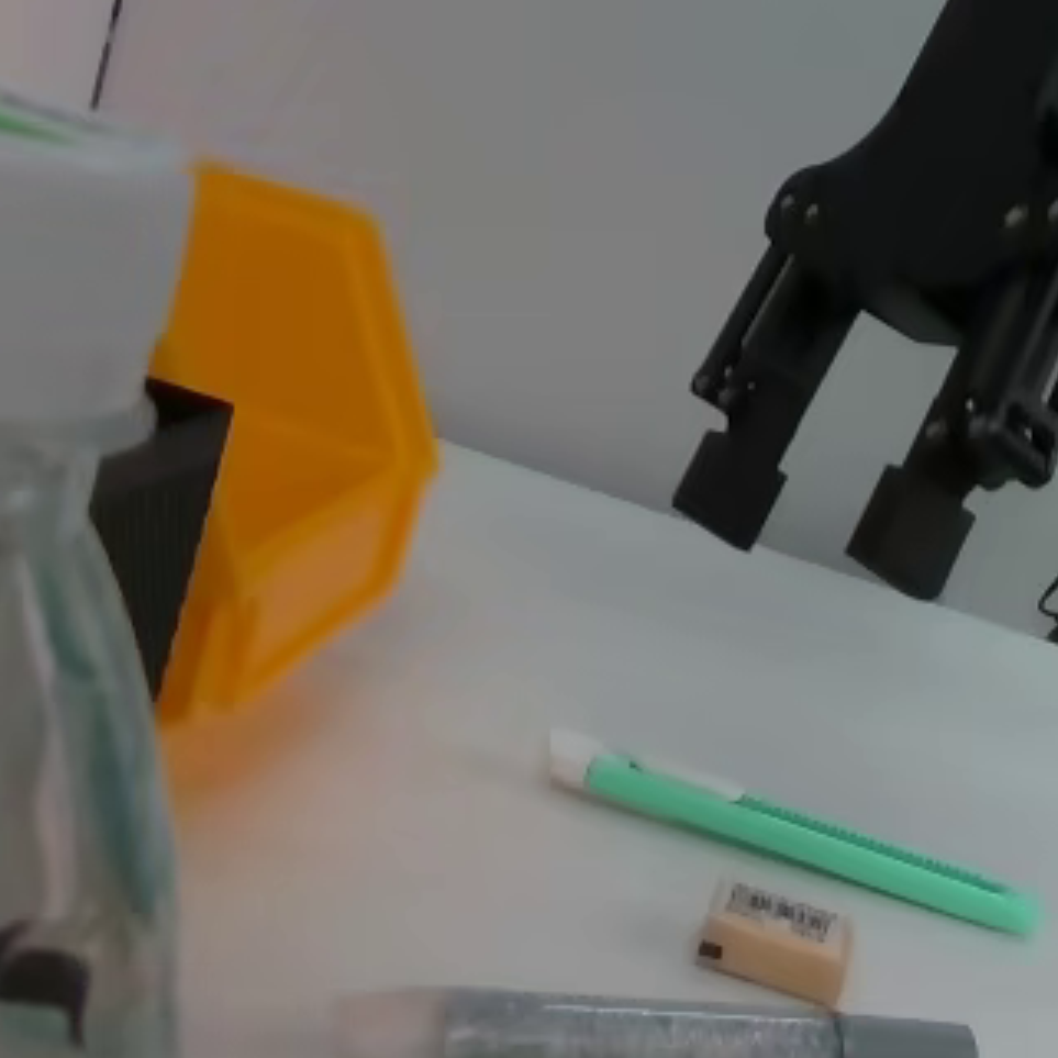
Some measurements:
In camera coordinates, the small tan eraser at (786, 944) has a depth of 42.9 cm.
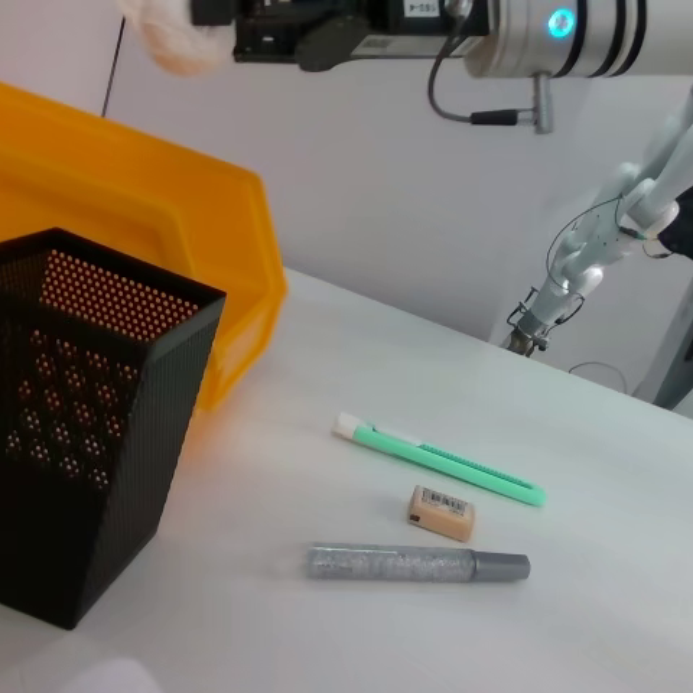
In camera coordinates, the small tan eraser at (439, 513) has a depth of 43.4 cm.
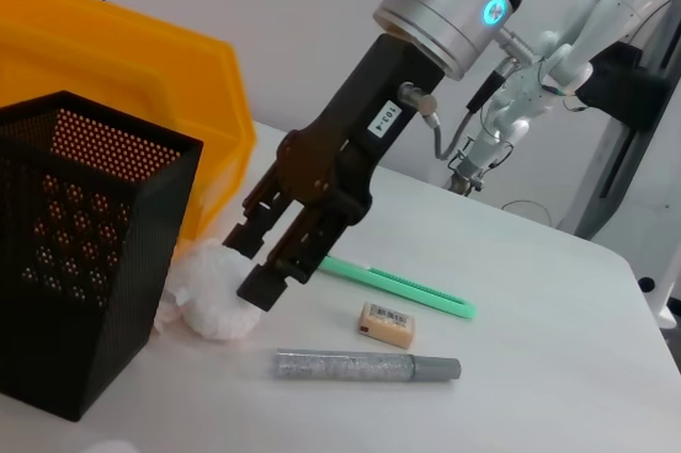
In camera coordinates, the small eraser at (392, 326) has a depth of 44.2 cm.
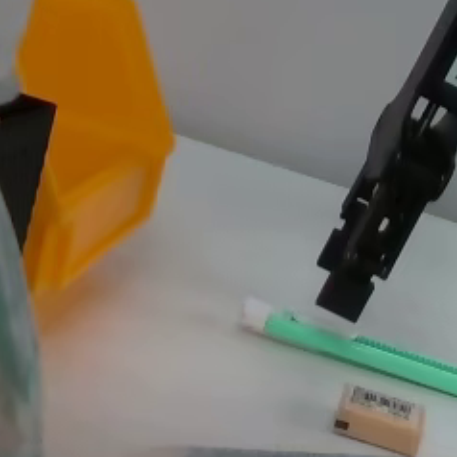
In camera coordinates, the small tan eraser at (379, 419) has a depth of 42.3 cm.
